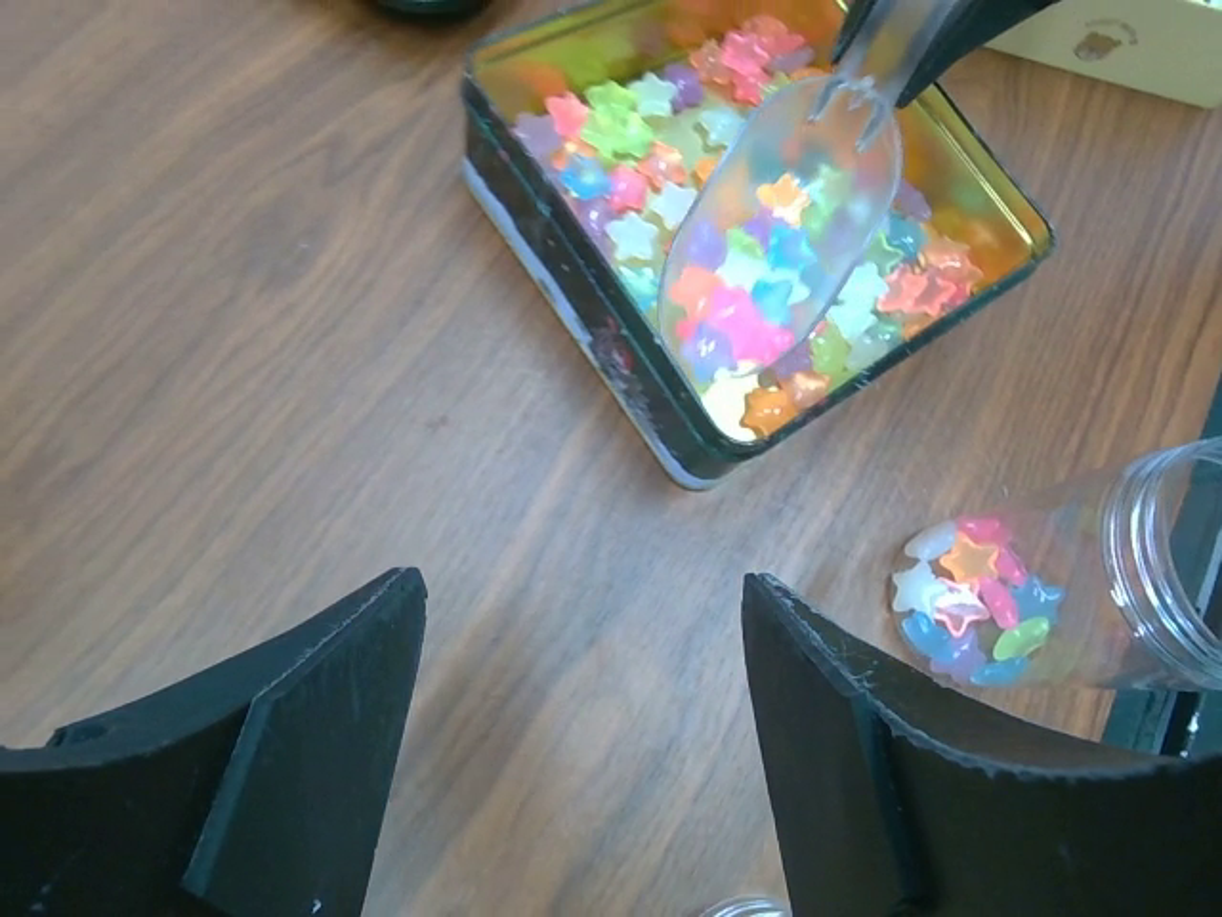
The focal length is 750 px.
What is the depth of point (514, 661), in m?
0.254
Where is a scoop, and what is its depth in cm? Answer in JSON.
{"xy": [787, 214], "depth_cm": 27.2}
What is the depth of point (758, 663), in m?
0.132
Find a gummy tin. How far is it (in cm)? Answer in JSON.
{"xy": [951, 249], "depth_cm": 31.7}
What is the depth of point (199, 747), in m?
0.068
